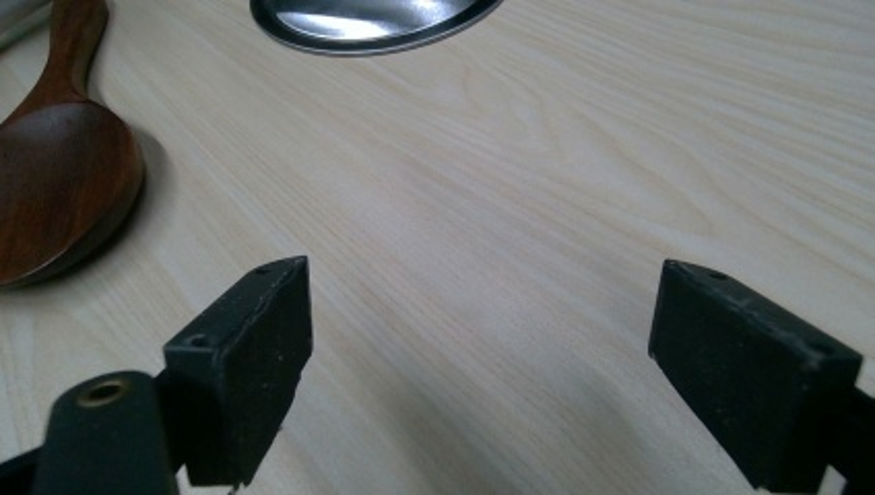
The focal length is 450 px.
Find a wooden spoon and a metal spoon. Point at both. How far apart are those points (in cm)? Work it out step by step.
Wooden spoon: at (71, 161), depth ~ 17.3 cm
Metal spoon: at (327, 25), depth ~ 22.4 cm
Gap in the image plane ~ 11.7 cm
Depth gap = 22.4 - 17.3 = 5.1 cm
Straight-line distance = sqrt(gap in the image plane**2 + depth gap**2) = sqrt(11.7**2 + 5.1**2) = 12.8 cm
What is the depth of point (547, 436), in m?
0.115
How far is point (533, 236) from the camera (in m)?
0.149
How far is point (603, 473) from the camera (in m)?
0.109
